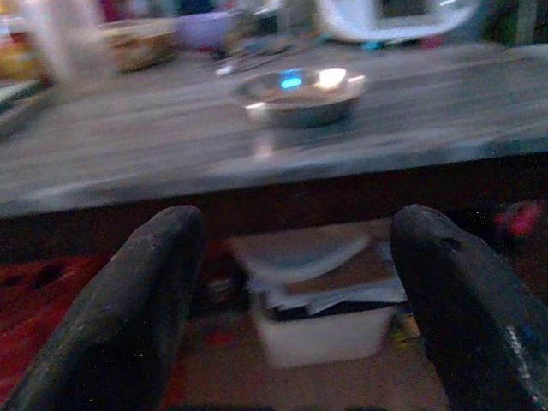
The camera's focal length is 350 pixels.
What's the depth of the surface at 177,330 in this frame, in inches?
Around 3.2 inches

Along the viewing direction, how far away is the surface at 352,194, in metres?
Around 0.295 metres

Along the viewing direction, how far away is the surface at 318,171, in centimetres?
Around 27.9 centimetres

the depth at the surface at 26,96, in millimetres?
Around 473 millimetres

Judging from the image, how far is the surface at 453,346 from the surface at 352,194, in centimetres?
Around 23.0 centimetres

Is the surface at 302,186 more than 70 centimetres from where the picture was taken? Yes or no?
No

